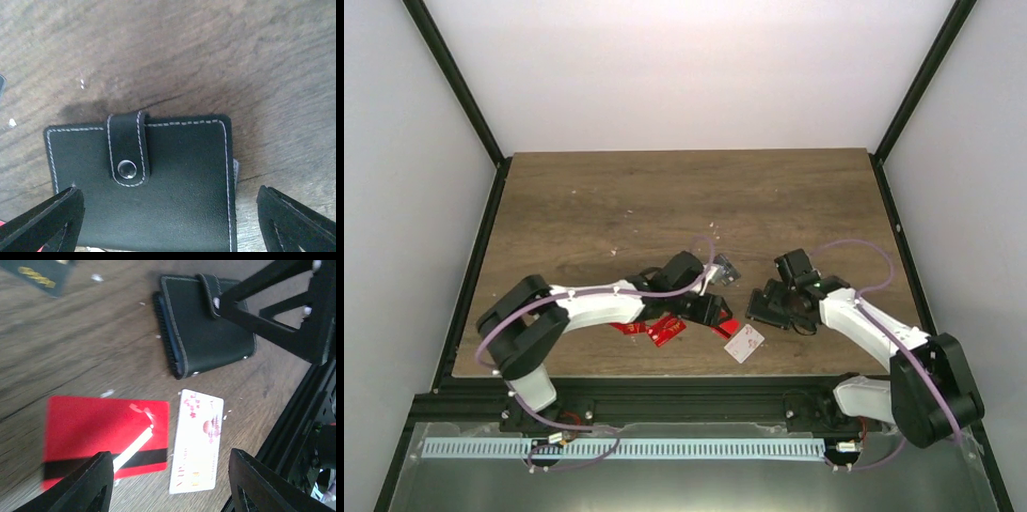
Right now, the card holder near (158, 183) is 0.6 inches from the gripper tips.
